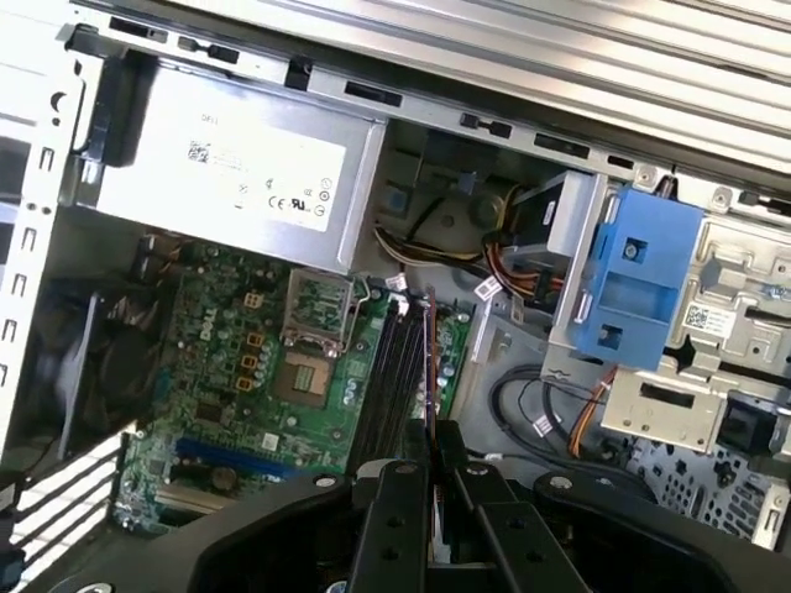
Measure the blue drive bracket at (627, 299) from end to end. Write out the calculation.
Actual span ≈ 8.2 cm
Edge pixels: (610, 361), (658, 196)
Span in pixels = sqrt((658 - 610)^2 + (361 - 196)^2) = 172 px
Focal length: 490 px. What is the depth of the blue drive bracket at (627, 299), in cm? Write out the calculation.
Depth = focal length * actual span / span in pixels = 490 * 8.2 / 172 = 23.4 cm
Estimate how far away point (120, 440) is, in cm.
38.8
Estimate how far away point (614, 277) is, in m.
0.237
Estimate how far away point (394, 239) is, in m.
0.376
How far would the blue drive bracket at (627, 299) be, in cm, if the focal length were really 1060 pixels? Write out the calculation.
Depth = focal length * actual span / span in pixels = 1060 * 8.2 / 172 = 50.5 cm
